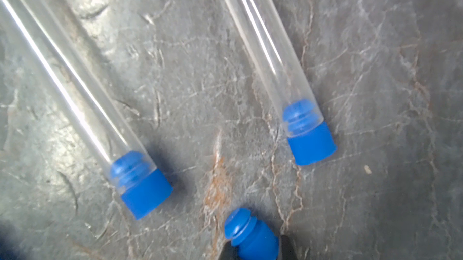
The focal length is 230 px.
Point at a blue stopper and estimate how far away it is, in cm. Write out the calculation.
Location: (250, 235)
Edges: (238, 251), (266, 225)
Apparent span = sqrt((266 - 238)**2 + (251 - 225)**2) = 38 px
Physical span ~ 1.4 cm
Distance from the camera = focal length * physical span / apparent span = 230 * 1.4 / 38 = 8.5 cm
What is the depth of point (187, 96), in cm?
9.1
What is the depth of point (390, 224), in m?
0.104
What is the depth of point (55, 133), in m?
0.090
